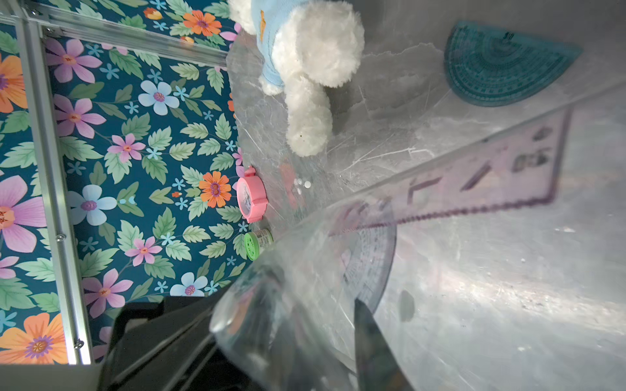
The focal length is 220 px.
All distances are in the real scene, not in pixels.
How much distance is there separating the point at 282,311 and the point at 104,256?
67.3 centimetres

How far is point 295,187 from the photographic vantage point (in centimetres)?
46.6

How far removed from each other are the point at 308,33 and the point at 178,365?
235mm

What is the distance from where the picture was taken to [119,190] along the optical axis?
1.789 ft

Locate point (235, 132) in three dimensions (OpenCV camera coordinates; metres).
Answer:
(-0.295, -0.184, 0.738)

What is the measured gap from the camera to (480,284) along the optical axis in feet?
0.74

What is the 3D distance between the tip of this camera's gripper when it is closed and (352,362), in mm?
388

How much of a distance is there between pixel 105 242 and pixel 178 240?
14.8 cm

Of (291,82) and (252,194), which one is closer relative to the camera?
(291,82)

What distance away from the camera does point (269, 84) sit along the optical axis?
0.38m

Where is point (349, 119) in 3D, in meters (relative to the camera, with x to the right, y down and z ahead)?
(0.040, -0.099, 0.329)

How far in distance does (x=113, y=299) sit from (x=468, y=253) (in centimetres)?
74.0

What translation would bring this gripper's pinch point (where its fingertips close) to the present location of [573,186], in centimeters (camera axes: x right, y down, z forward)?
(19.3, -5.3, 7.4)

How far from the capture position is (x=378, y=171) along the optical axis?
30.3 centimetres

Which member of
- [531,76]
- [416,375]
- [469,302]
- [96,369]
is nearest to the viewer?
[96,369]

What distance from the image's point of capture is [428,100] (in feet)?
0.79

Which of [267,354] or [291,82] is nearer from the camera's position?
[267,354]

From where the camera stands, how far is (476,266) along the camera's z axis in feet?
0.74

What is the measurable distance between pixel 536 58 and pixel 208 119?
29.40 inches

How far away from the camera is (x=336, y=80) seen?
0.23 meters

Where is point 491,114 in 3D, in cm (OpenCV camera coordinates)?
(15.5, -6.5, 20.2)

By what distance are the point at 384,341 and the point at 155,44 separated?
820 mm

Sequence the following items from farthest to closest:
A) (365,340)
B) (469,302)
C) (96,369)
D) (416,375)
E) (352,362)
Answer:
(352,362) > (416,375) > (469,302) > (96,369) > (365,340)

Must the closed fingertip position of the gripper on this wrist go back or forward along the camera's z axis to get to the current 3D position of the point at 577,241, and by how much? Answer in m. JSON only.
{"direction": "forward", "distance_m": 0.076}

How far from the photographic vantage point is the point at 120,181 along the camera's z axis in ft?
1.79

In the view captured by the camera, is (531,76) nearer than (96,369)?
No

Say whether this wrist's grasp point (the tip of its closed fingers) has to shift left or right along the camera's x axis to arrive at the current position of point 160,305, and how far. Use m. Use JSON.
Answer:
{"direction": "left", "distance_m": 0.106}
